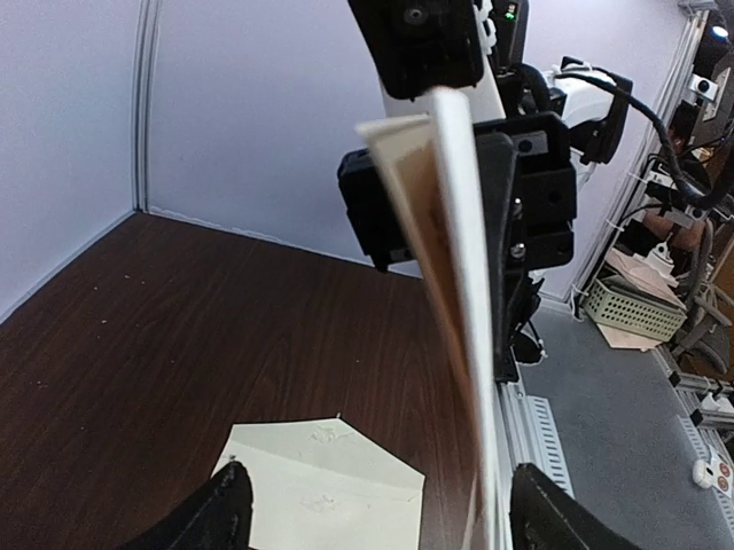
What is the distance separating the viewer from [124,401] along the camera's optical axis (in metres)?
0.371

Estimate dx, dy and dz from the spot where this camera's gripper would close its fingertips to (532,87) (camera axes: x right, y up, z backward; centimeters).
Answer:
(10.0, 18.2, -12.2)

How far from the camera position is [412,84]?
119mm

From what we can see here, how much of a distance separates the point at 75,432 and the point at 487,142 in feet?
1.533

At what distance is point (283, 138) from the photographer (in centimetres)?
69.0

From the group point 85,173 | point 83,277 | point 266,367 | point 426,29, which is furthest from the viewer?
point 85,173

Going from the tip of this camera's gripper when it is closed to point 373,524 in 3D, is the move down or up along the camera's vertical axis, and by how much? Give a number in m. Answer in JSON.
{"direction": "down", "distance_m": 0.185}

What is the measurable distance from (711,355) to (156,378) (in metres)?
2.251

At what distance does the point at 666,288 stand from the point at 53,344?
3.970 feet

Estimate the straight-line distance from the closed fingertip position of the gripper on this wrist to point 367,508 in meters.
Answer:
0.312

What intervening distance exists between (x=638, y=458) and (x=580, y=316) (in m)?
0.381

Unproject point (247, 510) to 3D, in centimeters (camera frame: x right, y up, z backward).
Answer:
(-3.5, -6.1, -8.9)

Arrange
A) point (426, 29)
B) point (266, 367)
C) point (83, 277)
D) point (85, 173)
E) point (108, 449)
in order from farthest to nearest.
point (85, 173) > point (83, 277) > point (266, 367) > point (108, 449) > point (426, 29)

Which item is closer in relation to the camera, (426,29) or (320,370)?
(426,29)

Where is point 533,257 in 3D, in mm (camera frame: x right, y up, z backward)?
(71, 13, -164)

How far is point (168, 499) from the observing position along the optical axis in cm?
30.0

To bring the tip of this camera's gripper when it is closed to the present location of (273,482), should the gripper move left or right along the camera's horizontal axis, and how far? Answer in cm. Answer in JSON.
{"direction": "left", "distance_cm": 10.7}

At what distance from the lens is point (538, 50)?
0.560 metres

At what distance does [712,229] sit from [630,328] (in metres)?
1.329

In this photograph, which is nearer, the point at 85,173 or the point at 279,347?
the point at 279,347

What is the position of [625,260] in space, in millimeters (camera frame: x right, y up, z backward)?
(602, 63, -803)

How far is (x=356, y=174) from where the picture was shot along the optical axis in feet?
0.500

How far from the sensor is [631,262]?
2.629 feet

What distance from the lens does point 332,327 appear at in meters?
0.579

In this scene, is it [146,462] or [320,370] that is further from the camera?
[320,370]

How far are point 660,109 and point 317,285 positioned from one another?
751 mm

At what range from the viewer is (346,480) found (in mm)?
373
